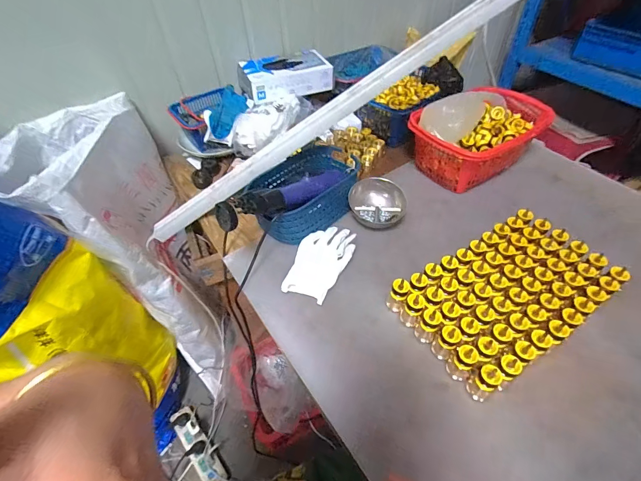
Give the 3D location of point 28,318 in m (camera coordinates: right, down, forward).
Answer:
(-0.491, 0.132, 0.574)

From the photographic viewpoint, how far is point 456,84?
2.689 ft

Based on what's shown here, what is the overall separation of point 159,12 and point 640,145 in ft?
5.87

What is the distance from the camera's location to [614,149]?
4.877 feet

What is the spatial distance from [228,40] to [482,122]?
24.44 inches

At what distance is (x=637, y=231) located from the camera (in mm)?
597

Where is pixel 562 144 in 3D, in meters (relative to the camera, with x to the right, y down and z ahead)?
(0.914, -0.363, 1.288)

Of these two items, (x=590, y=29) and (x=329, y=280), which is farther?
(x=590, y=29)

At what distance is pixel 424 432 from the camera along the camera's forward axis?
0.45 meters

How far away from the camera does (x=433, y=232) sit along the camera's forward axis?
2.162ft

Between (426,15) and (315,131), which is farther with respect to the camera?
(426,15)

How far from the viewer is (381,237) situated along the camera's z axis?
2.137 ft

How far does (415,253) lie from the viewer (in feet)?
2.04

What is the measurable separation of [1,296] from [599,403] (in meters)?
0.87

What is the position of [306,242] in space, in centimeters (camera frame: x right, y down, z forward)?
(-2.5, 0.3, 62.7)

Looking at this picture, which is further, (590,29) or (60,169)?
(590,29)

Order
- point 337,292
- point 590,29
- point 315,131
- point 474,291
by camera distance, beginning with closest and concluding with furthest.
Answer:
point 474,291 < point 337,292 < point 315,131 < point 590,29

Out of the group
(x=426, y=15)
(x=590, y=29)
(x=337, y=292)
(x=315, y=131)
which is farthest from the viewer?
(x=590, y=29)

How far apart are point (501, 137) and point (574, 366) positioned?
17.62 inches

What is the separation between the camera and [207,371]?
0.98 meters

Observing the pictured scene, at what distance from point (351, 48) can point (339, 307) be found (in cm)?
81.8

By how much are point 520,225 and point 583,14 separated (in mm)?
1252

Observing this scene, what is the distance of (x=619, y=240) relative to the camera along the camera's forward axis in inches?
23.83
